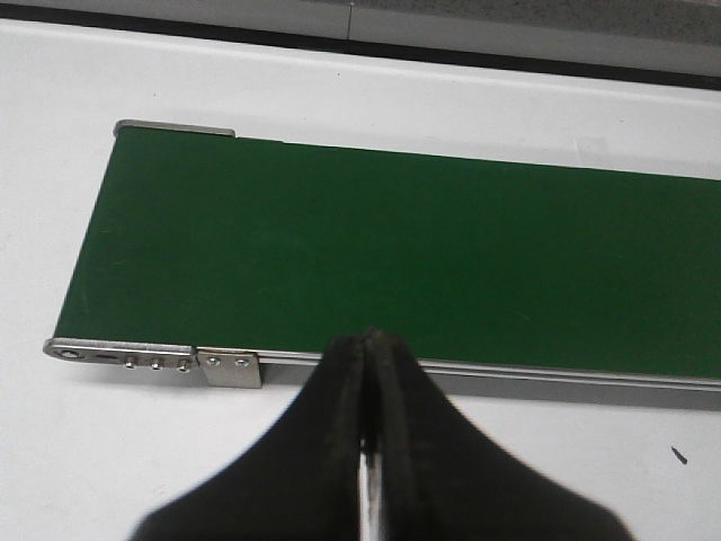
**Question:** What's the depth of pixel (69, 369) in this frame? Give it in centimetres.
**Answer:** 35.9

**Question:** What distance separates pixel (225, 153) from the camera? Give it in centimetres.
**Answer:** 37.1

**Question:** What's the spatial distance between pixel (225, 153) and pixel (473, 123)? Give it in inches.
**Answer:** 9.2

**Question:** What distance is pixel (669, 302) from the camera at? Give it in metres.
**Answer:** 0.348

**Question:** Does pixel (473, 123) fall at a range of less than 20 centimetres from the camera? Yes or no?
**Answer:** No.

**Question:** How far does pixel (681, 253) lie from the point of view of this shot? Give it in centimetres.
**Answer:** 36.8

